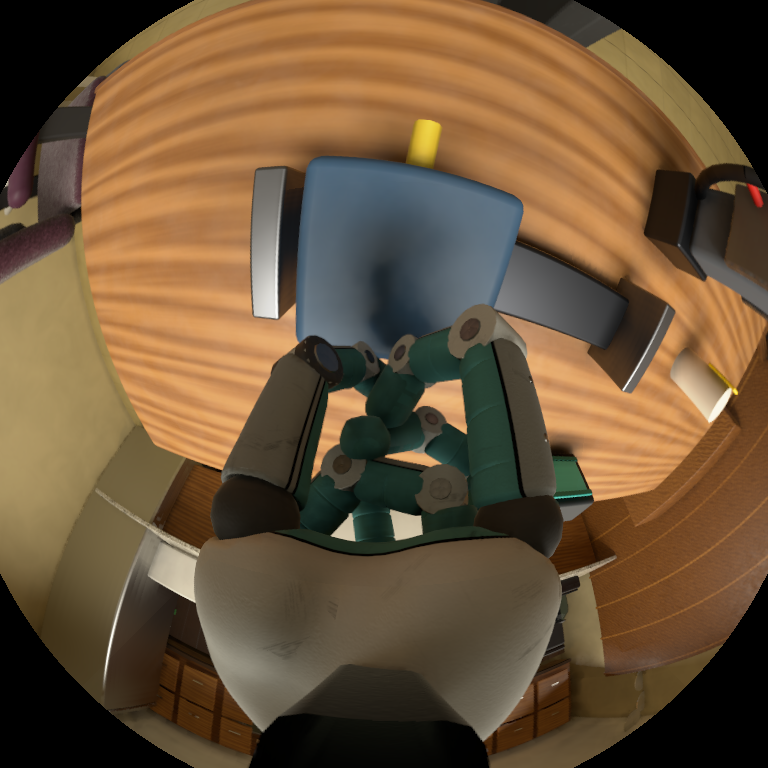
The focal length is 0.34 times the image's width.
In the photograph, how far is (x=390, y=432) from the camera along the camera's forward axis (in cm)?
9.9

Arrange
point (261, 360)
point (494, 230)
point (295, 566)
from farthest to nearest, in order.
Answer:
point (261, 360)
point (494, 230)
point (295, 566)

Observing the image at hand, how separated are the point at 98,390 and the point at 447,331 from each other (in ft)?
9.42

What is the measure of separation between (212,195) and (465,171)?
244 mm

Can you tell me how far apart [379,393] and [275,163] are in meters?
0.23

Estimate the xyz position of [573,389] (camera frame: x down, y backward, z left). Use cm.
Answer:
(0.8, -29.3, -26.4)

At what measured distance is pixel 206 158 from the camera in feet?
0.47

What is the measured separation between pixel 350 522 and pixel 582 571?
2.11 metres

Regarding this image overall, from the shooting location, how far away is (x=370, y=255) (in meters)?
0.11

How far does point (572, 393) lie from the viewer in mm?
297

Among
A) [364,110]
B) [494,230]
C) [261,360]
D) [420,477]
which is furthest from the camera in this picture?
[261,360]

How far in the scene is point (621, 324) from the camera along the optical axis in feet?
0.65

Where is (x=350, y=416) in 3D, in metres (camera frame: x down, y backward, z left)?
(0.043, -0.338, 0.044)

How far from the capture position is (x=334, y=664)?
0.02 meters

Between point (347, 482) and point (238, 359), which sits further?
point (238, 359)

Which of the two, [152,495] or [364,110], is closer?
[364,110]

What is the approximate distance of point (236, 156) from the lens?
14.8cm

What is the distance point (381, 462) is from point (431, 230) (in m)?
0.10

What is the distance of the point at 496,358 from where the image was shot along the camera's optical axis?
56 millimetres

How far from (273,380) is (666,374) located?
0.57 m

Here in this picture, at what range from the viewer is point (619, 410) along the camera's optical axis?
313mm

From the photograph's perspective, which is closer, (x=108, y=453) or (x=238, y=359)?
(x=238, y=359)

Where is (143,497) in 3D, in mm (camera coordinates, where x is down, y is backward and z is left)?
(935, -1313, 1981)
